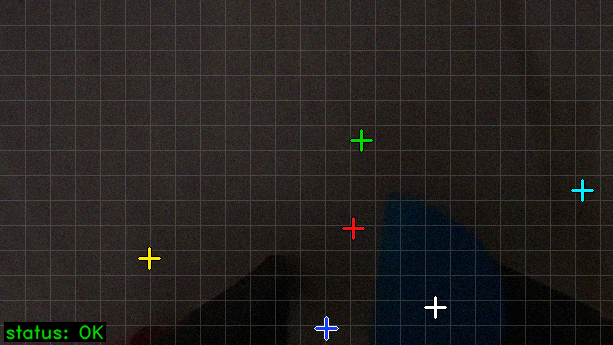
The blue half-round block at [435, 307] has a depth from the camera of 7.7 cm.
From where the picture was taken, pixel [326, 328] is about 10.0 cm away.
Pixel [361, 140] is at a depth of 9.7 cm.
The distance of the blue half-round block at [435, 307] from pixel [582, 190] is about 4.4 cm.
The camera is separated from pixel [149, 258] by 10.3 cm.
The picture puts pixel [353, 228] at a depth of 9.8 cm.
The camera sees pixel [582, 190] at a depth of 9.3 cm.
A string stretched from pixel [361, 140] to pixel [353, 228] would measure 1.9 cm.
